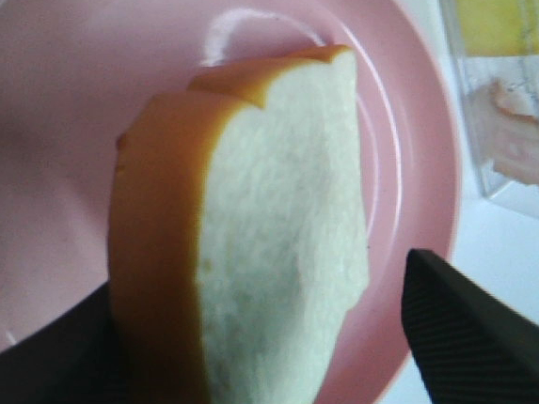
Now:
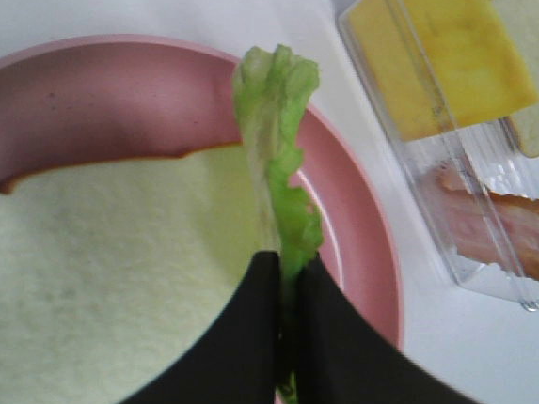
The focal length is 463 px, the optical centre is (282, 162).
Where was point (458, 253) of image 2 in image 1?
[494, 170]
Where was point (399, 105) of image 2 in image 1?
[478, 18]
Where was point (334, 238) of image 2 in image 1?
[399, 154]
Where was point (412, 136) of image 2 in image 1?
[483, 53]
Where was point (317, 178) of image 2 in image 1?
[396, 94]
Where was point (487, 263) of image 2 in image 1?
[527, 184]
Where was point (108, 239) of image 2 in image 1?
hidden
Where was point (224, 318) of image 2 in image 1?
on the gripper
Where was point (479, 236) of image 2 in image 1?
[528, 160]
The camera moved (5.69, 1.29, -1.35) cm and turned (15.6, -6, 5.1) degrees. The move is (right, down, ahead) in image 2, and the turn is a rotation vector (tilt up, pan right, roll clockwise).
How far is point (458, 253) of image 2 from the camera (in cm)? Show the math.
Match in image 1: (494, 170)
Lens distortion: small
Corrected for the turn = (494, 170) rotated by (-15.6, 6, -5.1) degrees = (572, 281)
Disparity in x = 572 - 458 = 114 px
Pixels from centre = 572 - 282 = 290 px
Depth = (focal length × move right - pixels from centre × move ahead) / disparity = (463 × 5.69 - 290 × (-1.35)) / 114 = (2634.47 - (-391.5)) / 114 = 3025.97 / 114 = 26.5 cm
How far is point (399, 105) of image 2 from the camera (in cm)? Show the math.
Match in image 1: (478, 18)
Lens distortion: small
Corrected for the turn = (478, 18) rotated by (-15.6, 6, -5.1) degrees = (518, 126)
Disparity in x = 518 - 399 = 119 px
Pixels from centre = 518 - 282 = 236 px
Depth = (focal length × move right - pixels from centre × move ahead) / disparity = (463 × 5.69 - 236 × (-1.35)) / 119 = (2634.47 - (-318.6)) / 119 = 2953.07 / 119 = 24.8 cm
